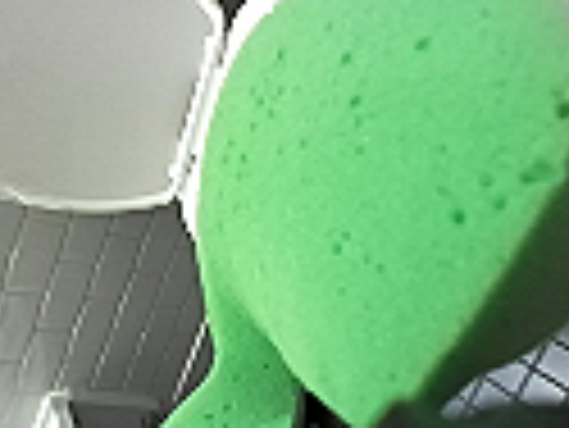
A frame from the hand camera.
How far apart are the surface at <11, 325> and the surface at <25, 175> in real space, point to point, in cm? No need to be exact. Approximately 48 centimeters.
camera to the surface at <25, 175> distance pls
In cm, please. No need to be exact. Looks like 49 centimeters.
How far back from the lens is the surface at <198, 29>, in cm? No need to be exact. Roughly 56 centimeters from the viewpoint.
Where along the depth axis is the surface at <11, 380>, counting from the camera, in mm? Roughly 835 millimeters.
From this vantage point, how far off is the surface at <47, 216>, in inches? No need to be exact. Depth: 30 inches.
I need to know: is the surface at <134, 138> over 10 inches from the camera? Yes.
